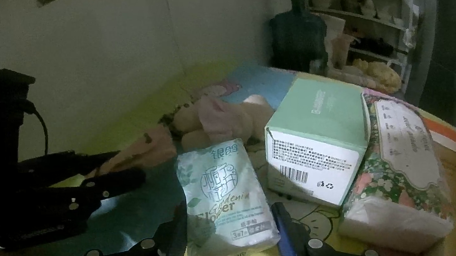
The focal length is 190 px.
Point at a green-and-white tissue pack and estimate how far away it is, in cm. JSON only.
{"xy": [231, 223], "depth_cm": 9.8}
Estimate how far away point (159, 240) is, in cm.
7.9
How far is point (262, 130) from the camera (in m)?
0.194
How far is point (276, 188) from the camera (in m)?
0.153
